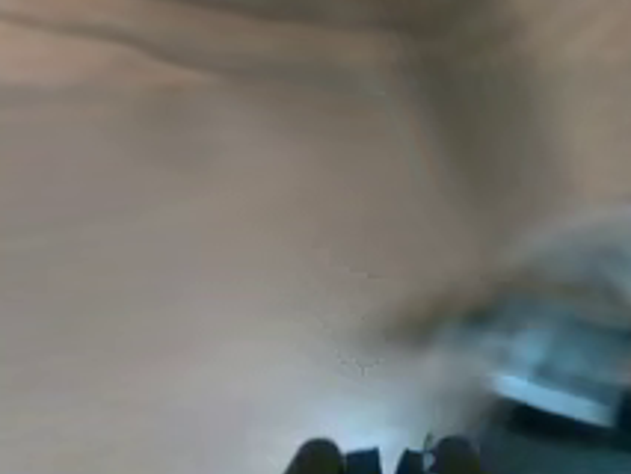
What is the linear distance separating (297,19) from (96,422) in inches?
6.01

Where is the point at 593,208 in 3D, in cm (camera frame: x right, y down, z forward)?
(17.2, -1.8, 58.3)

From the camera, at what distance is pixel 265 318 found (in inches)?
14.42

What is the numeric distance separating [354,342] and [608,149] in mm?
256

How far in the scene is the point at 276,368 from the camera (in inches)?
14.84

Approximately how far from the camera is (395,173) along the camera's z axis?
0.41 metres

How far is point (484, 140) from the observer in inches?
18.23

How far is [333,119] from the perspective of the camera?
371 millimetres

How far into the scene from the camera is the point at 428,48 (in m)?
0.41

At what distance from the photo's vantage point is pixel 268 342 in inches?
14.53

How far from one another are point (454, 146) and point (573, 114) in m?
0.12

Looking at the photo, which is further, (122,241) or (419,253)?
(419,253)

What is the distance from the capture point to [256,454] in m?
0.38

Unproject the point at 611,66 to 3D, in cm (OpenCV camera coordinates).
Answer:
(17.9, -10.3, 56.3)

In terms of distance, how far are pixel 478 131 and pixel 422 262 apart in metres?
0.07

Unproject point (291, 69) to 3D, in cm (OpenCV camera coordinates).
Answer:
(-0.8, -6.1, 34.7)

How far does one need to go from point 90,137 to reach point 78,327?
58mm

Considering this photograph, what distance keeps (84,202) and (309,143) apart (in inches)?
4.01

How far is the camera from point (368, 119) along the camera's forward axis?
39.0cm
